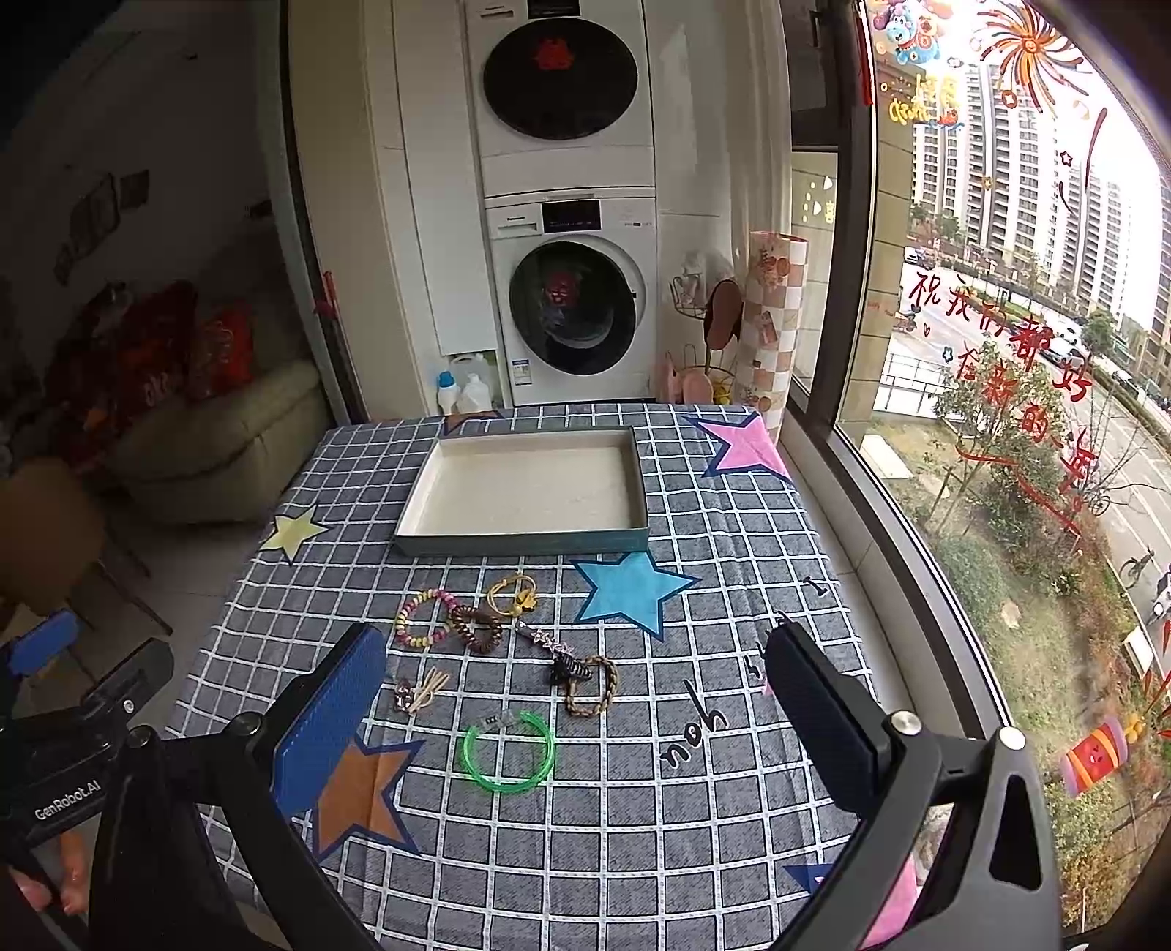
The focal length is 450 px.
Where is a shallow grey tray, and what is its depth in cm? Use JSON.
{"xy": [558, 490], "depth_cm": 57.8}
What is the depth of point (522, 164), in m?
1.196
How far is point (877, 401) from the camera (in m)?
1.090
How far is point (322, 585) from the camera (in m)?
0.480
